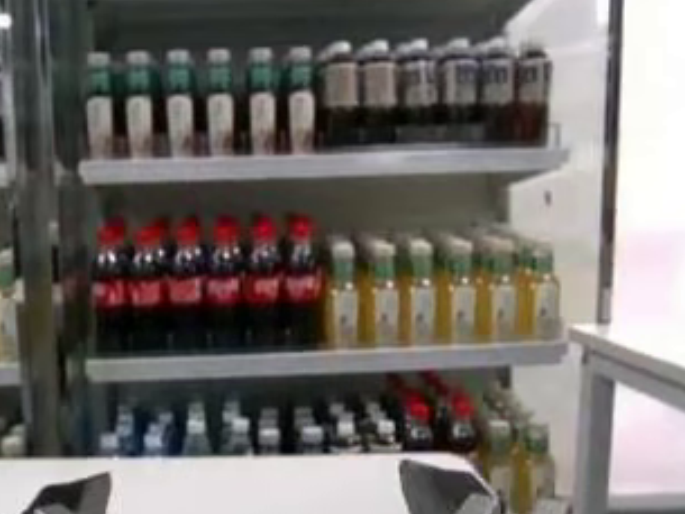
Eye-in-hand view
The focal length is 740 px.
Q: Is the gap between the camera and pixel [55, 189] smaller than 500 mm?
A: No.
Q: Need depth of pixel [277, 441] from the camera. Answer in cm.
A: Around 134.1 cm.
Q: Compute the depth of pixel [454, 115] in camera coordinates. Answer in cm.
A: Around 143.0 cm.
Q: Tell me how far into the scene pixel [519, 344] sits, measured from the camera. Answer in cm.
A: Around 139.7 cm.
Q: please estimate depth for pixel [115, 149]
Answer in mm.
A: Around 1336 mm.
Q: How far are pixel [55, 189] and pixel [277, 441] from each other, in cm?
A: Around 59.9 cm.
